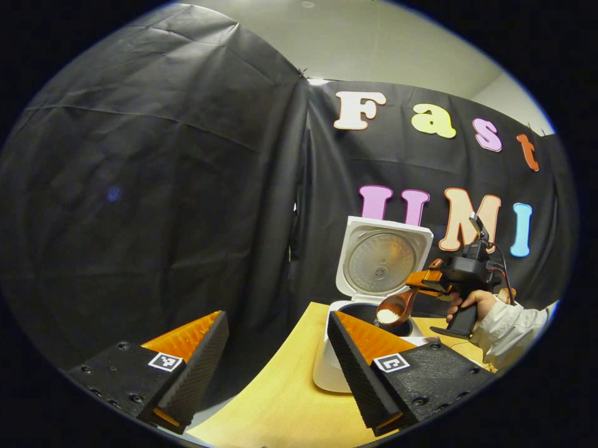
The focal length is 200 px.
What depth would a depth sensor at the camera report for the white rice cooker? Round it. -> 27 centimetres.
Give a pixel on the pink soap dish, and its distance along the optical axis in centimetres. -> Can't see any pink soap dish.
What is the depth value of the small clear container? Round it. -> Not in this picture.
